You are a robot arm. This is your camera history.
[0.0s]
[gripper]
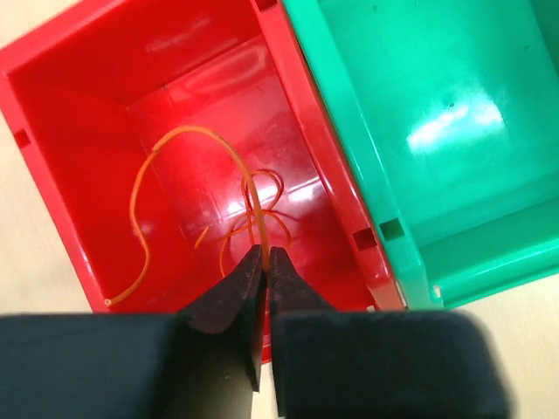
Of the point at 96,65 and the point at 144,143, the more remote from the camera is the point at 144,143.
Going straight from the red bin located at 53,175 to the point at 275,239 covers 0.114 m.
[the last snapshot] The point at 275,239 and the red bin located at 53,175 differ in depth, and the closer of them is the red bin located at 53,175.
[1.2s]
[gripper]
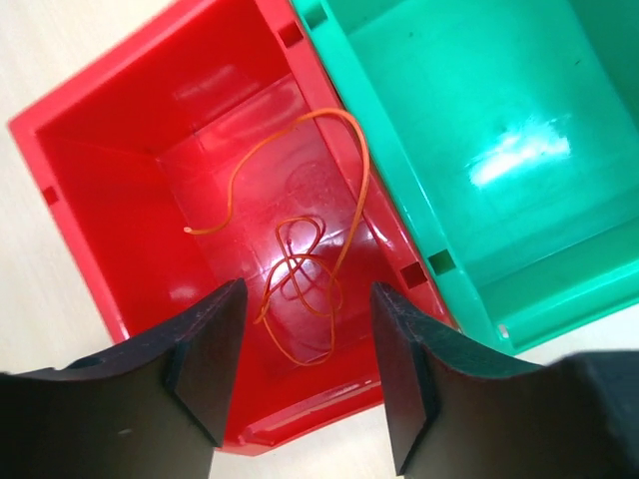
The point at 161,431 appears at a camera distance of 0.075 m.
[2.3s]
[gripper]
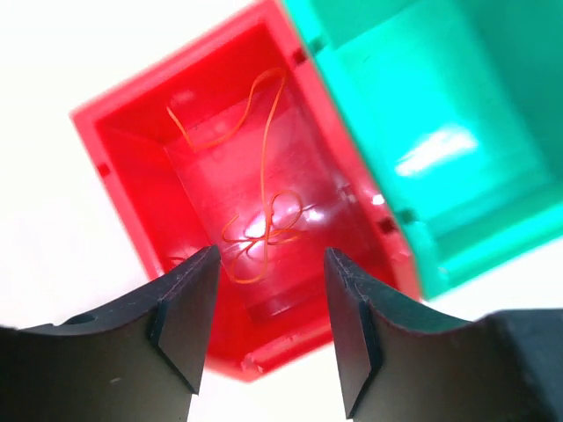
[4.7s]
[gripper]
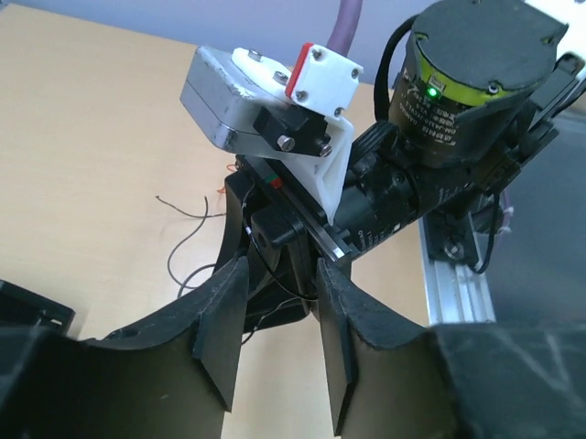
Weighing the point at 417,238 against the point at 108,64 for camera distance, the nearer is the point at 417,238.
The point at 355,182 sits 0.191 m from the camera.
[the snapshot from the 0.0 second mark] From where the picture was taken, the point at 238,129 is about 0.197 m away.
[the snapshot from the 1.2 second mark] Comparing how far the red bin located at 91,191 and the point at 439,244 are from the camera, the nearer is the point at 439,244.
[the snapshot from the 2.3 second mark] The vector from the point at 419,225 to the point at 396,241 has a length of 0.012 m.
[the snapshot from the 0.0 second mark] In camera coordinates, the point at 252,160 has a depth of 0.198 m.
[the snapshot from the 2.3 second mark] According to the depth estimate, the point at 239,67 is 0.191 m from the camera.
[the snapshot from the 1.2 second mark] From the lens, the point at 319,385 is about 0.180 m away.
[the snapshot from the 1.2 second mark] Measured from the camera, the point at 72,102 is 0.147 m away.
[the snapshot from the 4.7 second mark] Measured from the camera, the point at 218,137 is 0.128 m away.
